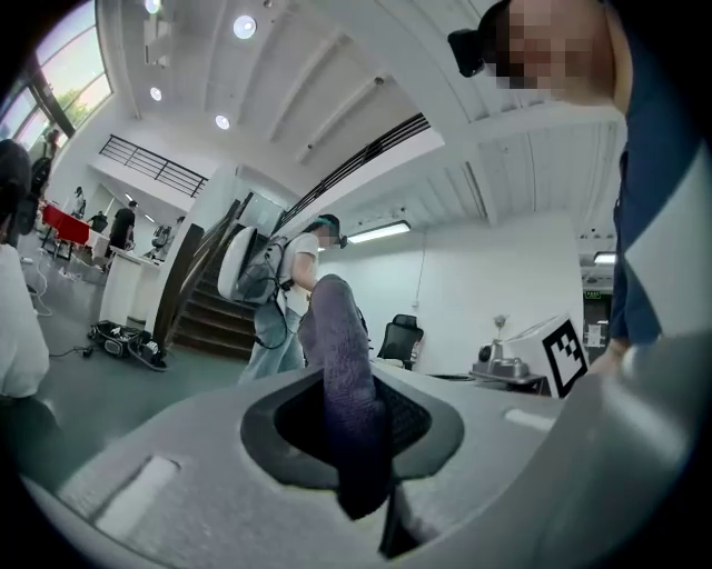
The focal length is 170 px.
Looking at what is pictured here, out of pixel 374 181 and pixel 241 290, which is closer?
pixel 241 290

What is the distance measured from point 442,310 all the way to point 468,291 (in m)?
0.39

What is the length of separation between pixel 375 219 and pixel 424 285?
1.37 meters

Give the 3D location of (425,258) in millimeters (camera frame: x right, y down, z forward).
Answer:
(1058, -353, 2356)

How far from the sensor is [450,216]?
6.921ft

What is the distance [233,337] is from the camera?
6.047 feet

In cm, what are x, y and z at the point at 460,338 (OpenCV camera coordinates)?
(118.9, 63.3, 164.8)

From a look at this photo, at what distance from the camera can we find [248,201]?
4909mm

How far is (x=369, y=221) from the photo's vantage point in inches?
111.62

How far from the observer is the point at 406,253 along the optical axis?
104.20 inches

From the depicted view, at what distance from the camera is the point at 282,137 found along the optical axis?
4605mm

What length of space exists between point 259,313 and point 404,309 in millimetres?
1973

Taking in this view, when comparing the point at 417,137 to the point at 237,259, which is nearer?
the point at 237,259

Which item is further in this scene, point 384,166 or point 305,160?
point 305,160

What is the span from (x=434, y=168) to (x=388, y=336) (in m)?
2.02

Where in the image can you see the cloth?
(340,366)

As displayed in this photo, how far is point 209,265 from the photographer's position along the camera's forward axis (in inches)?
98.18

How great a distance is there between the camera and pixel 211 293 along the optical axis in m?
2.09
